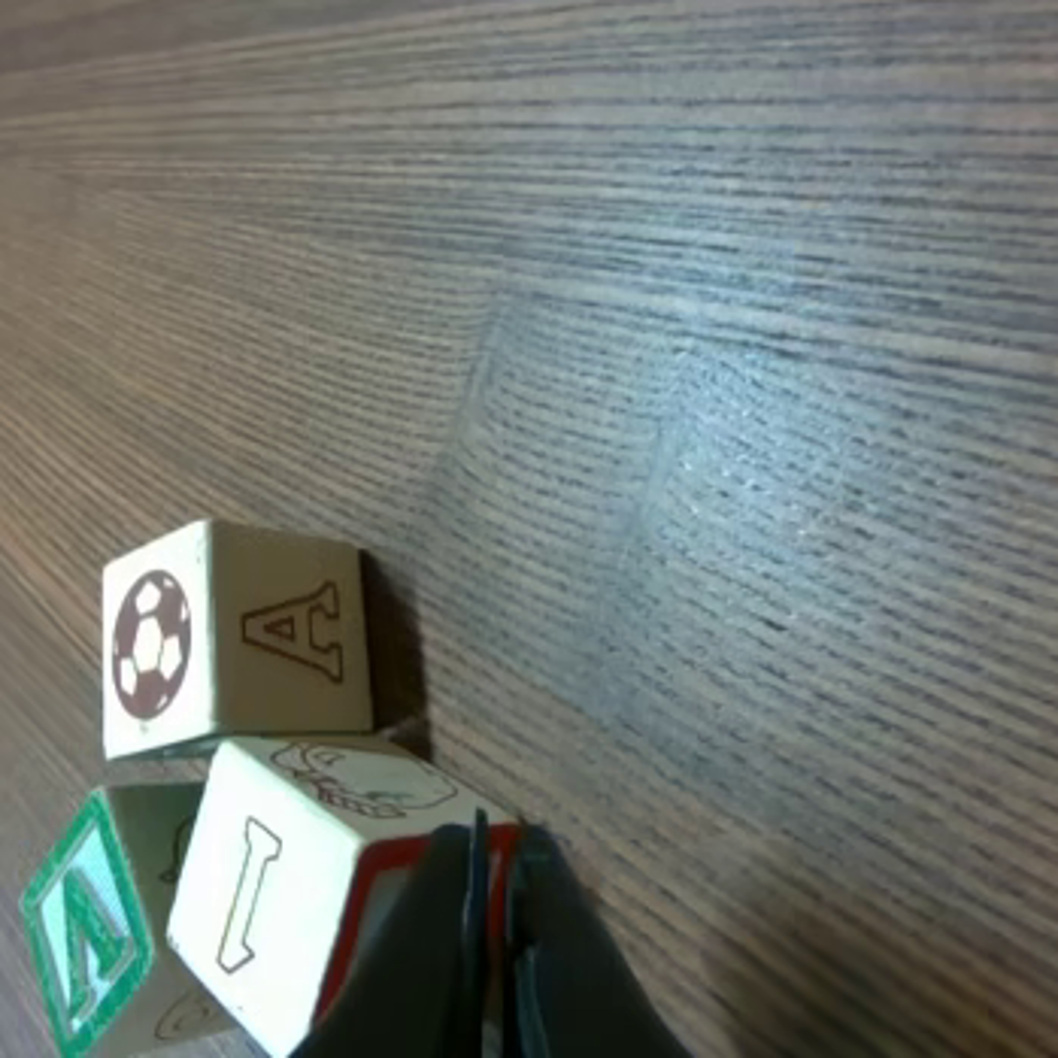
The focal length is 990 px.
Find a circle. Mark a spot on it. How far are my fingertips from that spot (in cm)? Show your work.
Where the fingertips would meet: at (492, 871), depth: about 9.5 cm
Circle: at (156, 616), depth: about 14.1 cm
Forward = object depth - fingertip depth = 14.1 - 9.5 = 4.6 cm
Right of the fingertips: about -4.8 cm
Down from the fingertips: about -1.9 cm
Straight-line distance = sqrt(forward^2 + right^2 + down^2) = sqrt(4.6^2 + (-4.8)^2 + (-1.9)^2) = 6.9 cm
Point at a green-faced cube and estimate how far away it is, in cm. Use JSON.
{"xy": [128, 1001], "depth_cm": 13.2}
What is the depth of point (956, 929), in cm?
9.5
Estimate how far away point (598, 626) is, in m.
0.128
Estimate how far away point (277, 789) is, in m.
0.118
